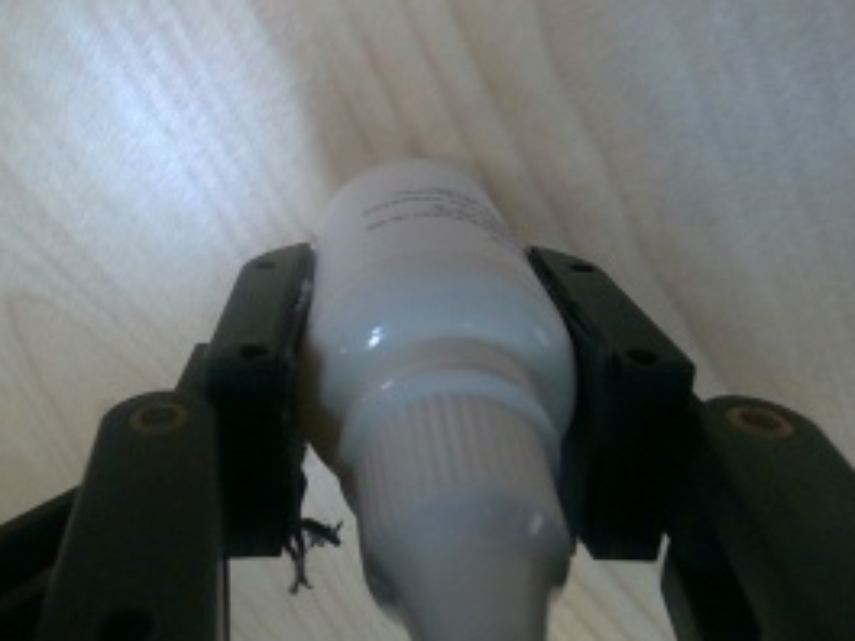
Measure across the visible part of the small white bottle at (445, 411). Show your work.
Actual size ≈ 3.1 cm
Opposite edges: (299, 411), (571, 411)
Size in pixels = 571 - 299 = 272 px
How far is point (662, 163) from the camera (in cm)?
12.7
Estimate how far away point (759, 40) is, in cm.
11.8
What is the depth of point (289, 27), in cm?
12.0
